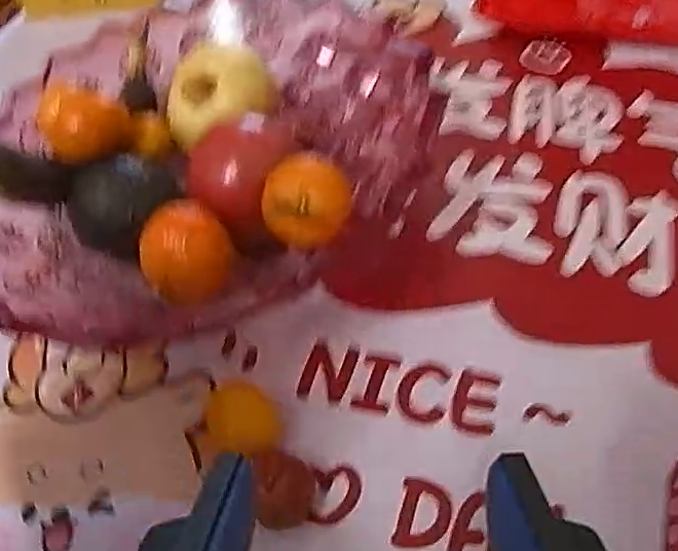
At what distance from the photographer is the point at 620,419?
26.2 cm

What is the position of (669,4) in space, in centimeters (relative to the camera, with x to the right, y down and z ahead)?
(24.3, -20.6, 39.1)

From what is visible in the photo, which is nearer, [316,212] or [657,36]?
[316,212]

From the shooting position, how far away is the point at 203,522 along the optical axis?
0.322 feet

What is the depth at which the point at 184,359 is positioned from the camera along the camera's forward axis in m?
0.306

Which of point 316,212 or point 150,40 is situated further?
point 150,40

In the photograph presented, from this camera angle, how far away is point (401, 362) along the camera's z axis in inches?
11.53

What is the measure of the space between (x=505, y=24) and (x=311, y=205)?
277 mm

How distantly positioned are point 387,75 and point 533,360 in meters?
0.173

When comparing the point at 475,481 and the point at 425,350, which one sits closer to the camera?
the point at 475,481

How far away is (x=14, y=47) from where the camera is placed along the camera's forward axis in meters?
0.535

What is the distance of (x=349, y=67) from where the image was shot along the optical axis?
0.363m

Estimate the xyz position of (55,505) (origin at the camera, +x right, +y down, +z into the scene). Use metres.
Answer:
(-0.137, 0.108, 0.265)

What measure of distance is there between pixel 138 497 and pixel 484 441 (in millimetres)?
159

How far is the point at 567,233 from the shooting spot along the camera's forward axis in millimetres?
328

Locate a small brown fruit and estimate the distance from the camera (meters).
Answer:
(289,489), 0.238 meters

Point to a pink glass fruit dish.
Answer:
(9, 305)

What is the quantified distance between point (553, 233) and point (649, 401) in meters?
0.107

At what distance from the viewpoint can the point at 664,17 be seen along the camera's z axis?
0.401 metres
